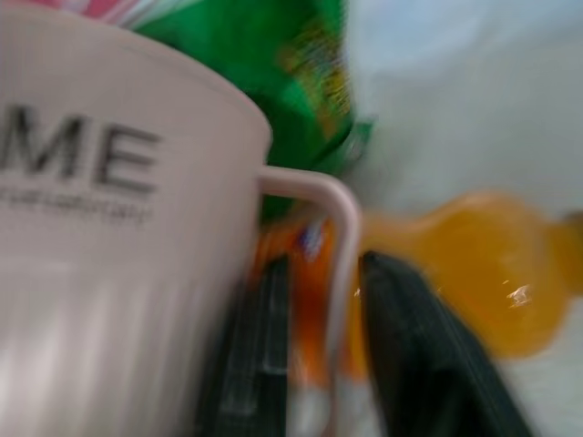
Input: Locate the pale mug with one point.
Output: (110, 238)
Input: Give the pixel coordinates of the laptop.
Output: I don't see any laptop in this image.
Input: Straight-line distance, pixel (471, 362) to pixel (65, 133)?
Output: approx 3 in
